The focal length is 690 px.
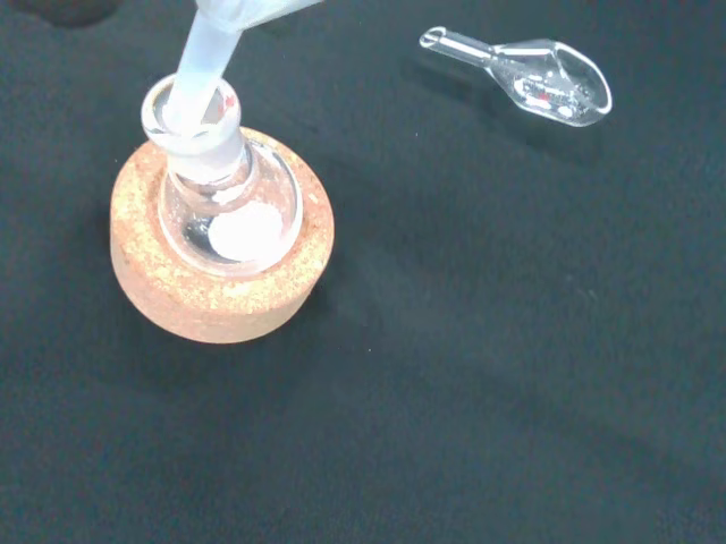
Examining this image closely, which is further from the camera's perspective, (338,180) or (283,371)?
(338,180)

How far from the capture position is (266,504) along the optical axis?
0.239 m

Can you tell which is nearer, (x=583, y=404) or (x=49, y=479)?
(x=49, y=479)

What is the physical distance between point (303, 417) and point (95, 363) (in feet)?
0.246

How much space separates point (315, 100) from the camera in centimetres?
32.1

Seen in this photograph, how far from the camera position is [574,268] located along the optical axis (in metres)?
0.331

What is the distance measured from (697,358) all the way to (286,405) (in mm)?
202

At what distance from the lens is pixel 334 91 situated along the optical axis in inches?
12.89

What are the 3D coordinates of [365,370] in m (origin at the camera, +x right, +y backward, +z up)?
(0.000, -0.273, -0.038)

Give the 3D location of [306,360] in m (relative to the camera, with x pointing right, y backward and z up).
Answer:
(-0.023, -0.266, -0.034)

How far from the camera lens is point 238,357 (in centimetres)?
25.8

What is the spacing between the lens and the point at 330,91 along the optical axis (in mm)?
327

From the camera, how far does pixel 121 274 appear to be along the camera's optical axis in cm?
24.5

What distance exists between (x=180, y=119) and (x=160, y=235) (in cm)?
5.6

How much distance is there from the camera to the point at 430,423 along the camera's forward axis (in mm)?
272

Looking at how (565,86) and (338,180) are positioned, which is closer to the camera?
(338,180)

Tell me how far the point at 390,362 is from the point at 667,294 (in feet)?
0.509
